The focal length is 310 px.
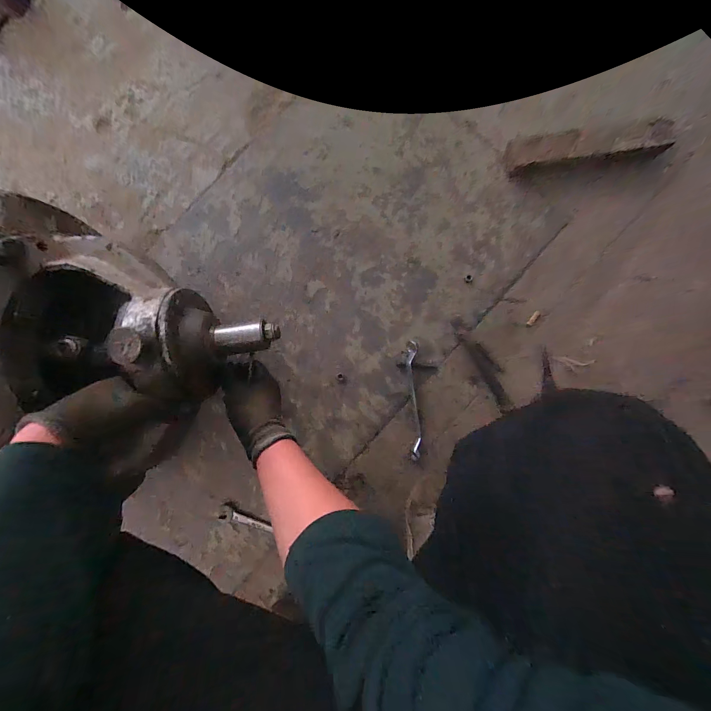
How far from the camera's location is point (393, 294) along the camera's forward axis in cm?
69.2

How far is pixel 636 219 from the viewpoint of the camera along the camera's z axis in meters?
0.678

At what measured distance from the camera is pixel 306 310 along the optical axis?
688 millimetres

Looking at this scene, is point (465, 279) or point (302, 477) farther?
point (465, 279)

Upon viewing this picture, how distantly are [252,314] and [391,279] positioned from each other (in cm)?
31.8

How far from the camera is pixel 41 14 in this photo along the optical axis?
0.732 metres

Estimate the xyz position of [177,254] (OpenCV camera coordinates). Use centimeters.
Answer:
(-39.2, -22.3, 68.2)

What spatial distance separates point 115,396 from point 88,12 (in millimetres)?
1031

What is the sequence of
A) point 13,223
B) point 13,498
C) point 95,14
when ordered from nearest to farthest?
1. point 13,498
2. point 13,223
3. point 95,14

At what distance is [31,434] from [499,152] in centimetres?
90.8

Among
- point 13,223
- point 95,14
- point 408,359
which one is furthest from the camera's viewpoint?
point 95,14

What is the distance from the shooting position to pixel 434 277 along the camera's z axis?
68.3 centimetres

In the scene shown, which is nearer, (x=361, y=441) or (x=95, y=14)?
(x=361, y=441)

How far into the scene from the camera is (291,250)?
0.691 meters

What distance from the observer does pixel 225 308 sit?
0.672 metres

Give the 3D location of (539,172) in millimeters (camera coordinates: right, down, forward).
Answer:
(407, -405, 683)

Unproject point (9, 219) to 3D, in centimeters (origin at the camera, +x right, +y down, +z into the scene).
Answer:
(-41.2, -16.2, 36.8)

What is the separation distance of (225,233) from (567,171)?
767 mm

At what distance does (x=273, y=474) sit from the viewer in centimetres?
38.3

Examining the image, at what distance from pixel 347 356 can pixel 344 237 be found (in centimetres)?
26.9

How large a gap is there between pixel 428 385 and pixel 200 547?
596 millimetres

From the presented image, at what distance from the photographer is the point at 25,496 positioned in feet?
0.881
